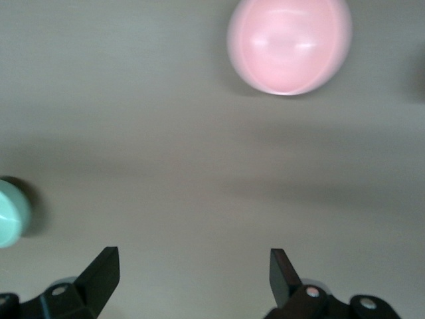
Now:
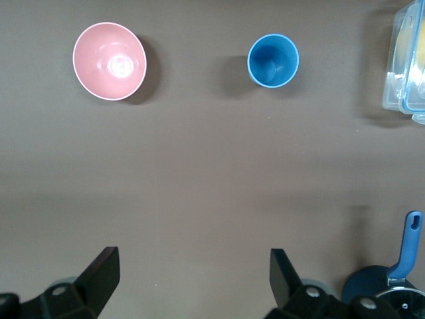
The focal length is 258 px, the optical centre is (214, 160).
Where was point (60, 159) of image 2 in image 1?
[177, 159]
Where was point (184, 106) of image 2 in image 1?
[360, 107]
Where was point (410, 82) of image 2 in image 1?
out of view
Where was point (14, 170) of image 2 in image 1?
[119, 166]
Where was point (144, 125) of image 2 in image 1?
[297, 126]
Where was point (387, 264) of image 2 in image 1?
out of view
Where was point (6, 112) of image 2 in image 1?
[119, 93]
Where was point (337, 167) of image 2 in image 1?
out of view
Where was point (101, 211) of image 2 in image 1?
[218, 225]
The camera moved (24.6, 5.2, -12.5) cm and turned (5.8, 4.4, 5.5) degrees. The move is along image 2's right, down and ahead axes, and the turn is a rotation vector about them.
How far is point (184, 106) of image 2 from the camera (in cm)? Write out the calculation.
Match in image 1: (360, 107)
Lens distortion: small
Corrected for the turn = (360, 107) rotated by (-5.8, -4.4, -5.5) degrees = (329, 123)
Shift in x = 329 - 184 = 145 px
Pixels from centre = 329 - 214 = 115 px
Depth = (focal length · move right - pixels from centre · move ahead) / shift = (258 · 24.6 - 115 · (-12.5)) / 145 = (6346.8 - (-1437.5)) / 145 = 7784.3 / 145 = 53.7 cm
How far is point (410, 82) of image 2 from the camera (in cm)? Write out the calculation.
Match in image 1: out of view, so can't triangulate
Depth by eye ≈ 45.5 cm
